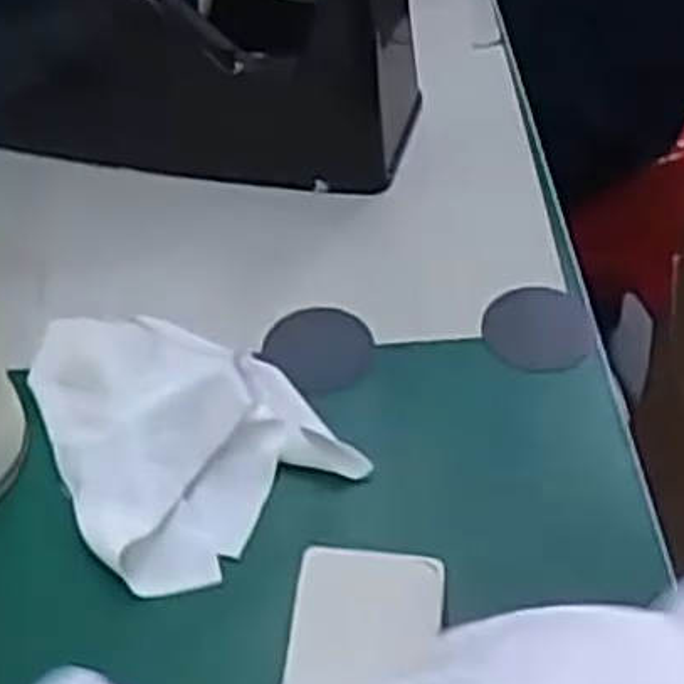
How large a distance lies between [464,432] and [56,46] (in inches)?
10.26

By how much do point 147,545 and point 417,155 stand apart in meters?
0.206

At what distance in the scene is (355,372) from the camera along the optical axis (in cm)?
37.2

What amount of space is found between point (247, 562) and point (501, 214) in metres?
0.188

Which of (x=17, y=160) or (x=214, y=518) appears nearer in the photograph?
(x=214, y=518)

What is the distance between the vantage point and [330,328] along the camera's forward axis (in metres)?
0.388

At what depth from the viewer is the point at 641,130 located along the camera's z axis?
75.7 cm

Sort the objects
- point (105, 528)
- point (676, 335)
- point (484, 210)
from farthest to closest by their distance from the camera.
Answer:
1. point (676, 335)
2. point (484, 210)
3. point (105, 528)

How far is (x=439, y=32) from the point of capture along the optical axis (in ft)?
1.637

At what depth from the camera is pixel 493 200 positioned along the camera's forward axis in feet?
1.452

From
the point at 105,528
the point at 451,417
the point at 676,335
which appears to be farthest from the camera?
the point at 676,335

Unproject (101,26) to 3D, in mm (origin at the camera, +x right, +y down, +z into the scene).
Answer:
(-98, -129, 446)

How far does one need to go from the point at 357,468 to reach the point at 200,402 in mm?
53

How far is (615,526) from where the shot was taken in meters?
0.336

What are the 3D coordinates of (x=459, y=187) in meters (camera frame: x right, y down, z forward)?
(0.047, -0.062, 0.440)

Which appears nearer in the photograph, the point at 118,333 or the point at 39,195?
the point at 118,333

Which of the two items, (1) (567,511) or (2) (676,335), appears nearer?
(1) (567,511)

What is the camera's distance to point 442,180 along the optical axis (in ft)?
1.446

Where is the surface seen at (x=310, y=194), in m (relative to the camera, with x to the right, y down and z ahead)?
(-0.013, -0.059, 0.435)

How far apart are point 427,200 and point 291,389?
11.6 centimetres

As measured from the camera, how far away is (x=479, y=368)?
371mm

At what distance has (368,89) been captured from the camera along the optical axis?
445 mm

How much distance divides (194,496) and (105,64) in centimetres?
22.4
